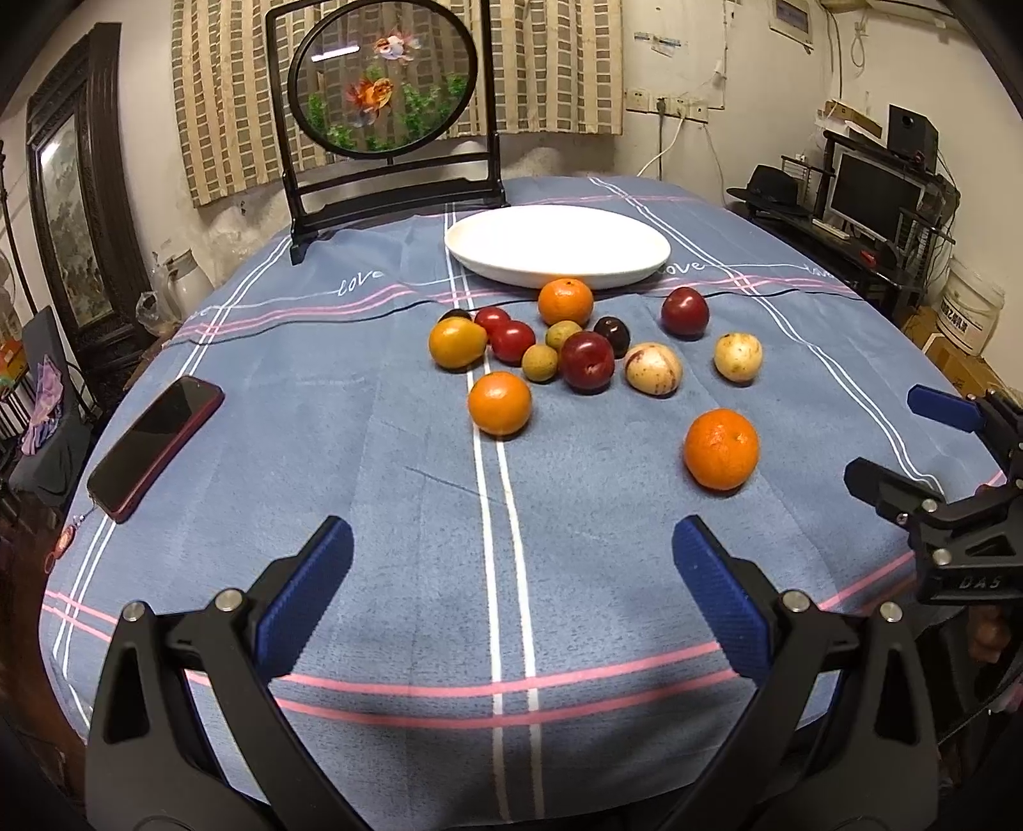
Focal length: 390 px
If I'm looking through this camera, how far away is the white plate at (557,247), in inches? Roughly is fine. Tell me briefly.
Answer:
The white plate at (557,247) sits 18 inches from the camera.
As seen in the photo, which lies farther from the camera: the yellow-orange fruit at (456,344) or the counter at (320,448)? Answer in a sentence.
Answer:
Looking at the yellow-orange fruit at (456,344) and the counter at (320,448), the one further back is the yellow-orange fruit.
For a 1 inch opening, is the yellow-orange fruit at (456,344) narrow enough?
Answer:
No
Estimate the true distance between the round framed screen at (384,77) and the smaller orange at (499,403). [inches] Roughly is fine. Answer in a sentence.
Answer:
The Euclidean distance from the round framed screen at (384,77) to the smaller orange at (499,403) measures 22 inches.
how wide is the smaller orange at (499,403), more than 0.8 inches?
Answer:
Yes
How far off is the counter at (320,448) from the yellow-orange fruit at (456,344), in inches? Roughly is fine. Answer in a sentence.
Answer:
The distance separating the yellow-orange fruit at (456,344) and the counter at (320,448) is roughly 5 inches.
